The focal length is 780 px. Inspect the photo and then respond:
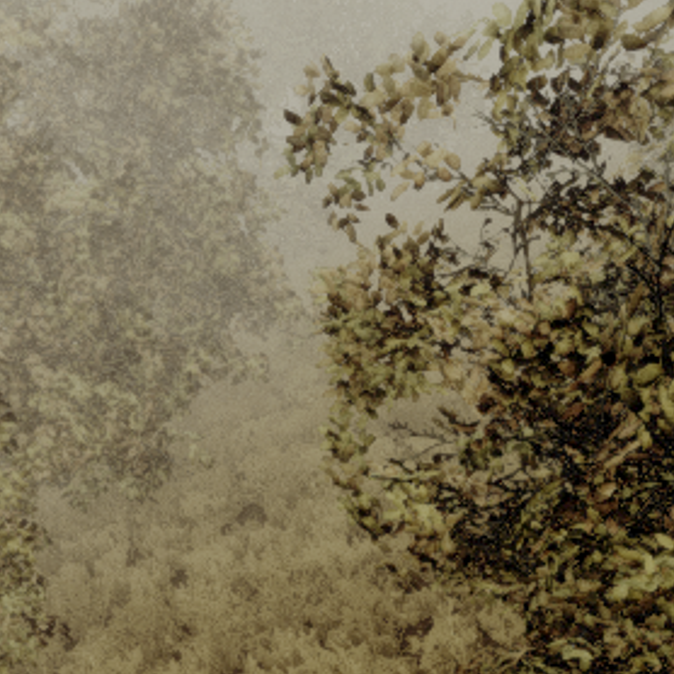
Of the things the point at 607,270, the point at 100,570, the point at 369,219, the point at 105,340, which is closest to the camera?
the point at 607,270

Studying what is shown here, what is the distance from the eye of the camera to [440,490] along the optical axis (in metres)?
3.30

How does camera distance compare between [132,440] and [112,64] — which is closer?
[132,440]

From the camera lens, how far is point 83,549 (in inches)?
313

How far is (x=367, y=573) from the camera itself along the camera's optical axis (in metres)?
6.22

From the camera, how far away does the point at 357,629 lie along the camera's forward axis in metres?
5.95

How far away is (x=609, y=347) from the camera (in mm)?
1651

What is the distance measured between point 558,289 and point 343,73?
41.2 ft

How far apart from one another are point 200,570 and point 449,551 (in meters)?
5.01

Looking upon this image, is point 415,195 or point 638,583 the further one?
point 415,195

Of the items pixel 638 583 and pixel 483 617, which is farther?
pixel 483 617

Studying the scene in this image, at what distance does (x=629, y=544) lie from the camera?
2115 millimetres

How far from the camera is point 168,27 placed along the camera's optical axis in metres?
8.86

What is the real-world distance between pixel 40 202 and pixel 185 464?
3.98m

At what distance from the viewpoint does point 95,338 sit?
26.4 ft

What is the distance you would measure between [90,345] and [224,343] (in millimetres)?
2424

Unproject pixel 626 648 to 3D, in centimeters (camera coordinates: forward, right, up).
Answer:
(277, 99, -110)

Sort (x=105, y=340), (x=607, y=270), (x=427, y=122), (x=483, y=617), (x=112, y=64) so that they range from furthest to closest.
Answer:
1. (x=427, y=122)
2. (x=112, y=64)
3. (x=105, y=340)
4. (x=483, y=617)
5. (x=607, y=270)

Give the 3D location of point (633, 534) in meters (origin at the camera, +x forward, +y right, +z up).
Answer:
(2.13, 0.77, -0.53)

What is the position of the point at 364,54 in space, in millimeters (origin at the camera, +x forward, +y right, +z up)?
(24143, 598, 8081)

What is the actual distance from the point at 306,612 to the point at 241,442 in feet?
12.2

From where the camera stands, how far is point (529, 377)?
221cm

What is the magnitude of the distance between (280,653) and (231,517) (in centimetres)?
290
